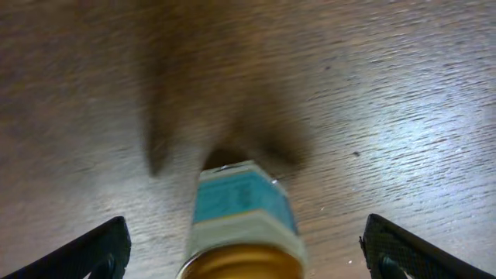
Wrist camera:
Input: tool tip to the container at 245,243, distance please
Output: 2.6 centimetres.
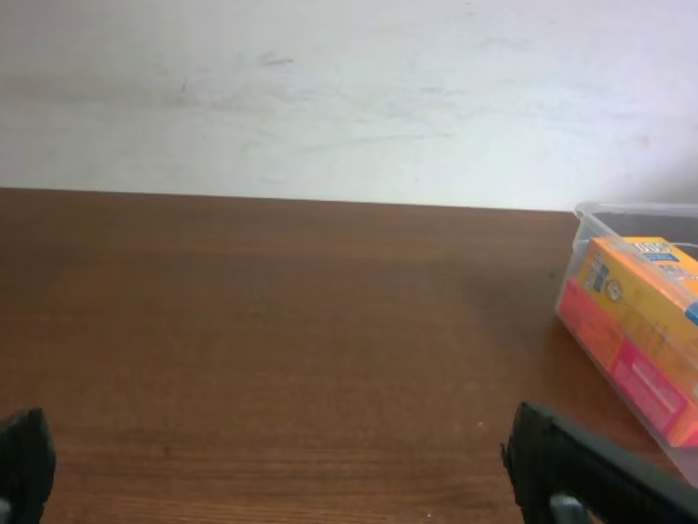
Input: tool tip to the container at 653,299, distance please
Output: 32.4 centimetres.
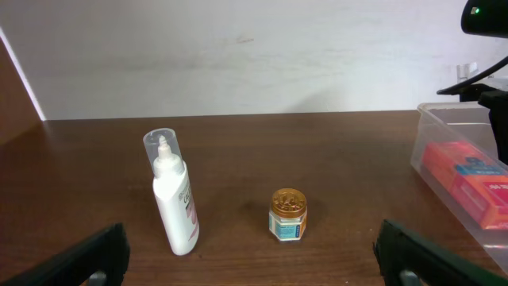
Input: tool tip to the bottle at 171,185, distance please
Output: 16.4 centimetres.
